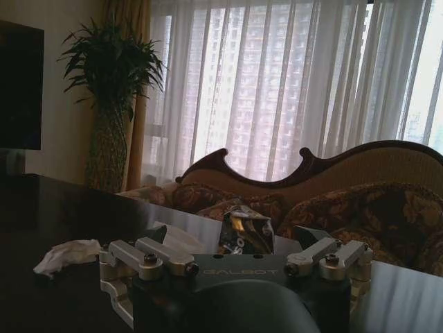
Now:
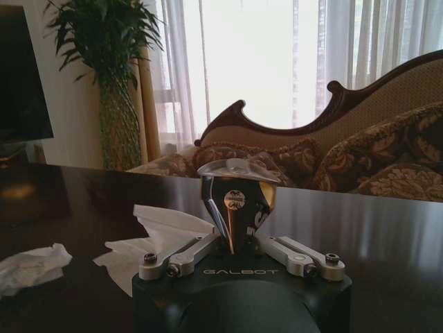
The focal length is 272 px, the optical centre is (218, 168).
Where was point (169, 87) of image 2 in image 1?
[160, 123]
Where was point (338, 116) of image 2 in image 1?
[305, 178]
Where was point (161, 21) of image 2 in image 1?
[165, 66]
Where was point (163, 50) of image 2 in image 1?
[162, 91]
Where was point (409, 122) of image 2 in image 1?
[360, 194]
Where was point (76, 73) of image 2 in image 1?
[78, 96]
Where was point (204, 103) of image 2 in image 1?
[190, 144]
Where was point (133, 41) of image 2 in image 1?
[137, 78]
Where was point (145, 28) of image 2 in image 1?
[151, 70]
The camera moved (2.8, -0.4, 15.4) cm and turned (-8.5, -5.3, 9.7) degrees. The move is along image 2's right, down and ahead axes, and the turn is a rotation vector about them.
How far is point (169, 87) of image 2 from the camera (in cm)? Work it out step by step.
Match in image 1: (160, 123)
Lens distortion: small
With the camera's turn undone = (160, 123) rotated by (8.5, 5.3, -9.7) degrees = (174, 90)
Disparity in x = 174 - 169 = 5 px, too small to triangulate
Estimated depth ≈ 266.3 cm
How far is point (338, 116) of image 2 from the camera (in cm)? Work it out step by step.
Match in image 1: (305, 178)
Lens distortion: small
With the camera's turn undone = (305, 178) rotated by (8.5, 5.3, -9.7) degrees = (332, 120)
Disparity in x = 332 - 338 = -6 px, too small to triangulate
Estimated depth ≈ 148.3 cm
